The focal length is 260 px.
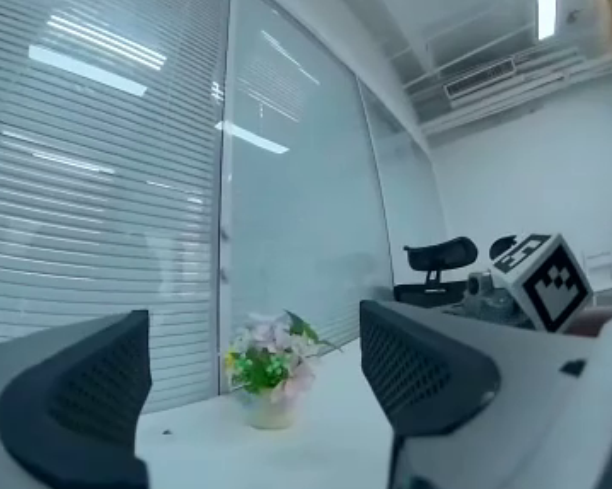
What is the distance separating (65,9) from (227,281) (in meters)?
0.78

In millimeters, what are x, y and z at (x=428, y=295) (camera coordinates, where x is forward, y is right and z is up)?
(1193, 561, -247)

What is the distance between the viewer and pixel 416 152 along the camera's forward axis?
2737mm

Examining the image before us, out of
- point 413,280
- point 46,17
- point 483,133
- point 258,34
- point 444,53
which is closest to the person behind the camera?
point 46,17

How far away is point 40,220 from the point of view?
0.956 ft

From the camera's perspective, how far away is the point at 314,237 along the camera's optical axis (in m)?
0.91

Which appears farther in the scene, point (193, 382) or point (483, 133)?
point (483, 133)

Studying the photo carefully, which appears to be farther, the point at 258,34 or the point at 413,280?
the point at 413,280

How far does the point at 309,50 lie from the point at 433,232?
7.014ft

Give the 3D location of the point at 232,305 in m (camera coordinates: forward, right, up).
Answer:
(0.603, -0.168, -0.150)

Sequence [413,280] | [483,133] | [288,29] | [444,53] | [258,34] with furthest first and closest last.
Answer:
[483,133], [444,53], [413,280], [288,29], [258,34]

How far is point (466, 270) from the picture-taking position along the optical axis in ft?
10.51

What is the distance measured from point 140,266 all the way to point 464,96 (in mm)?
3723

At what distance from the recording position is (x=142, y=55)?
1.423ft

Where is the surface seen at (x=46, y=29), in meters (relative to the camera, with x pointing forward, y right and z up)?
(0.236, -0.536, 0.423)

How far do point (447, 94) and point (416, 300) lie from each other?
2.80 metres

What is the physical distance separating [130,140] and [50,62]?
9.89 inches

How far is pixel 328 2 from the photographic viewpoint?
1.51m

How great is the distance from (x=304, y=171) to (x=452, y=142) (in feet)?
11.24

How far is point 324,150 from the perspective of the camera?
41.41 inches

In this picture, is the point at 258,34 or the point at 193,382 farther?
the point at 258,34

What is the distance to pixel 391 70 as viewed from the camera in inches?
104.49

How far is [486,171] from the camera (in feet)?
10.21
